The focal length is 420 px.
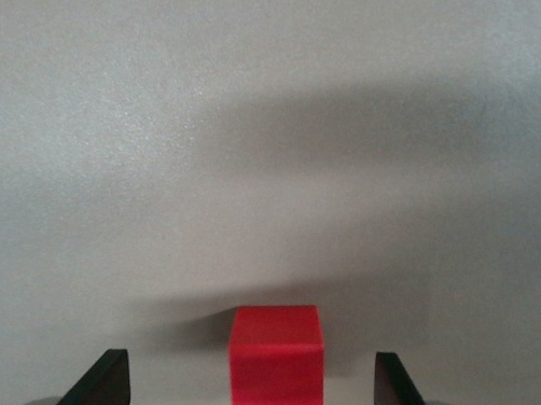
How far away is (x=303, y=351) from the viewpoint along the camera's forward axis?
0.138 meters

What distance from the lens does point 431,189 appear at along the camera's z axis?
16.3cm

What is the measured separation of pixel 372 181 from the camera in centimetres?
16.4

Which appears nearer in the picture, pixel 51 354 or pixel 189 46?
pixel 189 46

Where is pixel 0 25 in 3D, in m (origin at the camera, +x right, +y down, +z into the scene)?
(-0.101, -0.066, 0.161)

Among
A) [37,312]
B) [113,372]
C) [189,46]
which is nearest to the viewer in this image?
[113,372]

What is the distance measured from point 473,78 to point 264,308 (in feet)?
0.396

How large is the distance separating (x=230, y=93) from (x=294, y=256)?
0.069 metres

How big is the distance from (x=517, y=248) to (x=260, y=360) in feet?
0.370

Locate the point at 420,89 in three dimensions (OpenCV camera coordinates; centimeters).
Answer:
(5.7, -4.2, 15.7)

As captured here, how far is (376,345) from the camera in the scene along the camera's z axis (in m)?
0.175

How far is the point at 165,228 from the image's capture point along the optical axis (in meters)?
0.171

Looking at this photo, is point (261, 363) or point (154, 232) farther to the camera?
point (154, 232)

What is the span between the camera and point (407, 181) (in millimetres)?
163

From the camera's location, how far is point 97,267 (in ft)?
0.574

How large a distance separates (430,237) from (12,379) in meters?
0.193

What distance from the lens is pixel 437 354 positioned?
0.573ft
